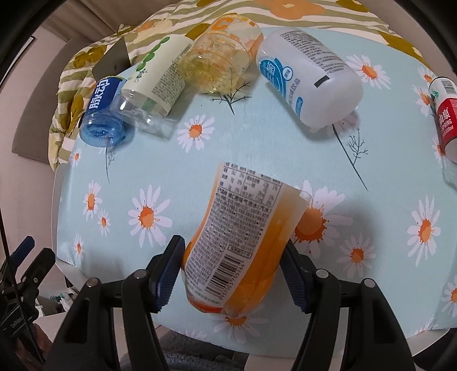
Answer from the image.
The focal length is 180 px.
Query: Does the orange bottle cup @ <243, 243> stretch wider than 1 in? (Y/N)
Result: Y
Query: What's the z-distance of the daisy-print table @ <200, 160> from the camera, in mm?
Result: 158 mm
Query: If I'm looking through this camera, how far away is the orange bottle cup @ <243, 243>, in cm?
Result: 8.0 cm
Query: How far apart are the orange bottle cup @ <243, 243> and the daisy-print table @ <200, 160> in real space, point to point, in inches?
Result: 4.0 in
